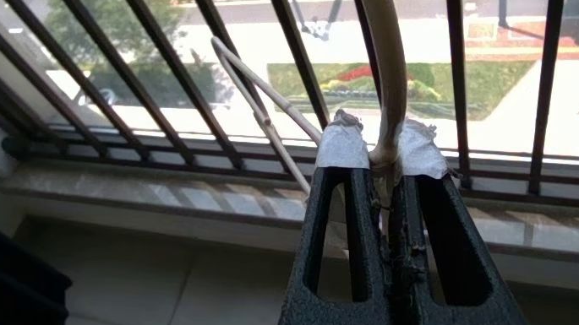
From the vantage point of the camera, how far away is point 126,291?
5.323 feet

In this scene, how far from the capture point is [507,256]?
1024mm

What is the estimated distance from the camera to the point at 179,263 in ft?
5.294

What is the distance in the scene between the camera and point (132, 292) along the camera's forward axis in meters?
1.615

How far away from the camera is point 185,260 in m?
1.610
